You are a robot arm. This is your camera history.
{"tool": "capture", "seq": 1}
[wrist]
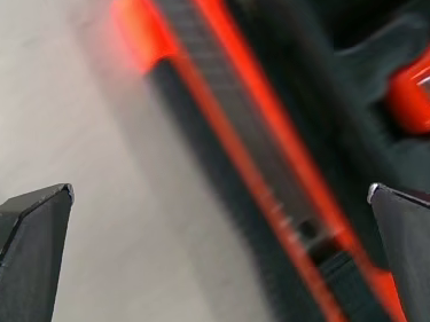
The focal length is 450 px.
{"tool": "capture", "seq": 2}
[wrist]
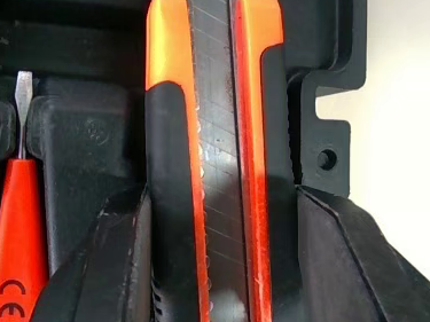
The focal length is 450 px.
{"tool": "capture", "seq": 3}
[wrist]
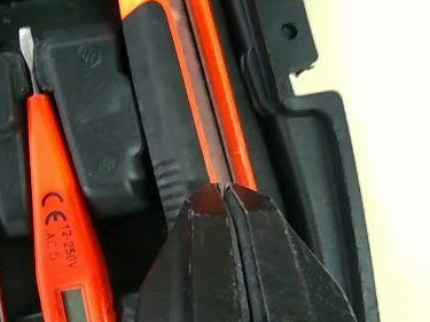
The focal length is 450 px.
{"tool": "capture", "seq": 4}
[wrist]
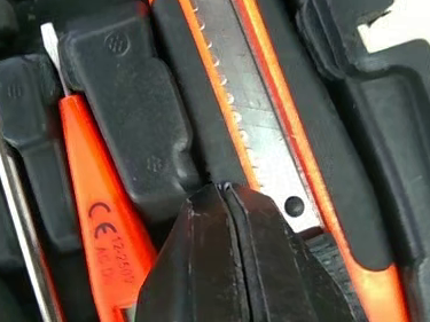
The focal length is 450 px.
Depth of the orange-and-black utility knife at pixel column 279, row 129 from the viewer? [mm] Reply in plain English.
Looks like 108 millimetres.

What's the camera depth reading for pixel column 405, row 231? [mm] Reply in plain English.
Its depth is about 105 millimetres.

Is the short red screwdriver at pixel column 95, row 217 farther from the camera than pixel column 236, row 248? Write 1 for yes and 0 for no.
1

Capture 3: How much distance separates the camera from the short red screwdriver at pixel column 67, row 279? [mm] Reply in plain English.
Depth: 100 millimetres.

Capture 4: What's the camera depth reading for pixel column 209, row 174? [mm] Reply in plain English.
I'd say 109 millimetres.

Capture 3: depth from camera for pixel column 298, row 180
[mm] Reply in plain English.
It's roughly 118 millimetres from the lens.

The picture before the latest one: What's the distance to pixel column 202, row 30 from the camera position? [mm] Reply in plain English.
Its depth is about 119 millimetres.

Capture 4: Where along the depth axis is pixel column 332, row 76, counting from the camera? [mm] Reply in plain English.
The depth is 106 millimetres.

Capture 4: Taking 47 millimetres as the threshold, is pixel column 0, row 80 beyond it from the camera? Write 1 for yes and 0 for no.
1

